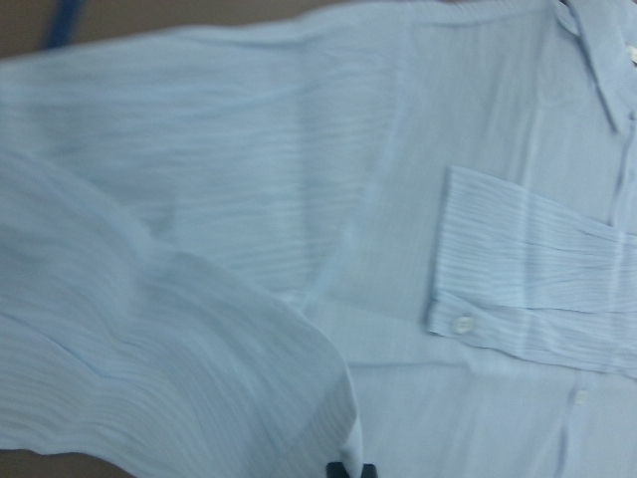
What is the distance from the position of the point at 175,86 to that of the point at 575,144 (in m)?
0.326

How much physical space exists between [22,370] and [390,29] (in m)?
0.272

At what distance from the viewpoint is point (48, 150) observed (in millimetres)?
208

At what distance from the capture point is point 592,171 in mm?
399

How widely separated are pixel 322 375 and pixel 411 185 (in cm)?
15.1

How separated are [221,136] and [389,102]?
0.374 feet

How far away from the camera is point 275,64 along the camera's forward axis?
25.5 cm

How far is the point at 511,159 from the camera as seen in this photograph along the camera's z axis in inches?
13.73

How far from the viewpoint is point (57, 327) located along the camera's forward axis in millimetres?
208

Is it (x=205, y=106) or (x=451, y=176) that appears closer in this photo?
(x=205, y=106)

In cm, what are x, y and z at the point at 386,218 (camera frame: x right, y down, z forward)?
(4.3, -1.5, 29.5)

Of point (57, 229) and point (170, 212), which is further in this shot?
point (170, 212)

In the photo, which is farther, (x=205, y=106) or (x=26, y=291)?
(x=205, y=106)

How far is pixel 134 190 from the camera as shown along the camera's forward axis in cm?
22.4

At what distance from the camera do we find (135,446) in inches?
8.33

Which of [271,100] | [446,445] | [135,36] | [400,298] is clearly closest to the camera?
[135,36]

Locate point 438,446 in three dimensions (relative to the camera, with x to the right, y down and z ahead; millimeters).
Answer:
(84, 144, 326)

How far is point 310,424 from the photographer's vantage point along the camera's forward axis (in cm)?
19.1

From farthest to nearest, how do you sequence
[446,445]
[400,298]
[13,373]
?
[446,445], [400,298], [13,373]

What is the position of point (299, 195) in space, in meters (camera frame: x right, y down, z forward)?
(-0.011, -0.026, 0.263)

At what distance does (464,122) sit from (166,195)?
0.210 metres

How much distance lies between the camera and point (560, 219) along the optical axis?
1.243 feet

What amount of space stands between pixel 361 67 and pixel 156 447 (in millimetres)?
236
